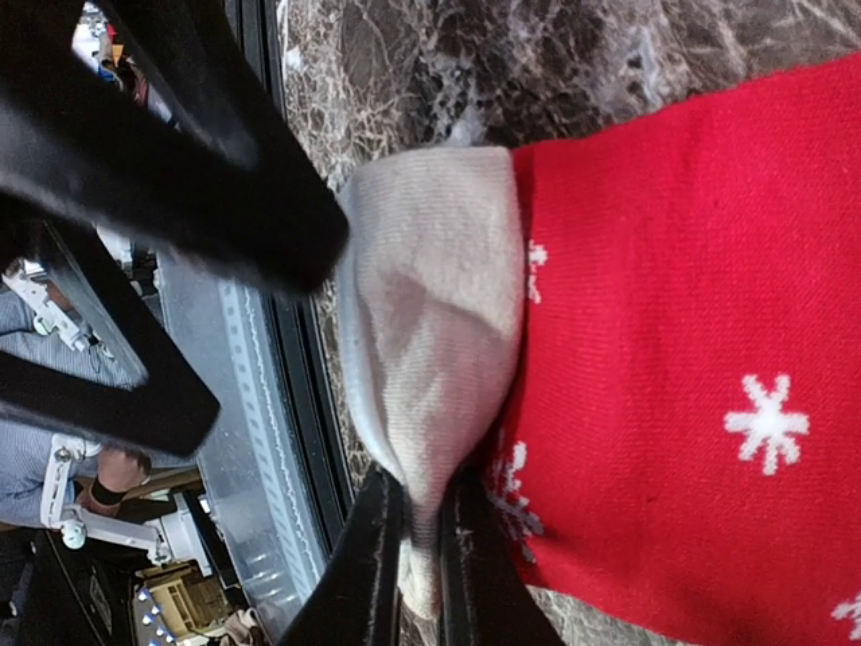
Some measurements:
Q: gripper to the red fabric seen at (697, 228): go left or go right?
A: Right.
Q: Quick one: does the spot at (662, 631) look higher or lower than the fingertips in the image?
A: Lower.
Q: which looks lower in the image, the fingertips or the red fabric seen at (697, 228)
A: The fingertips.
